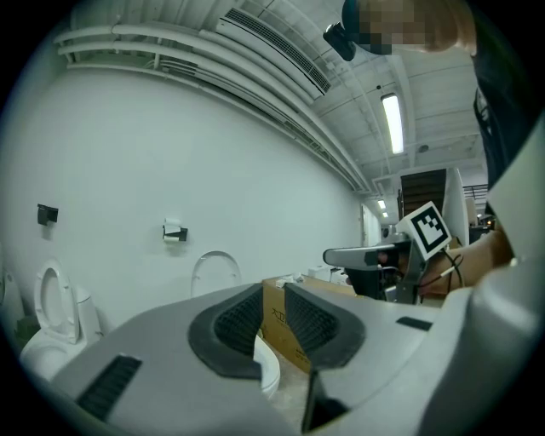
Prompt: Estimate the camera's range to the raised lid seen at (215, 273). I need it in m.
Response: around 0.787 meters

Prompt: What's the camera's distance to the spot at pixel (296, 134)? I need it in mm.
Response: around 1680 millimeters

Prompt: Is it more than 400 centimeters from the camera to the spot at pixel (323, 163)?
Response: no

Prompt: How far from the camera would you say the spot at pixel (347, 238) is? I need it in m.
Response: around 2.782 meters

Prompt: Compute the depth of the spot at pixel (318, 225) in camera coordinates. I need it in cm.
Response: around 197.1 centimeters

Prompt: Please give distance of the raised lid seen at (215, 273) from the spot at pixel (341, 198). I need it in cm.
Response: around 281.2 centimeters

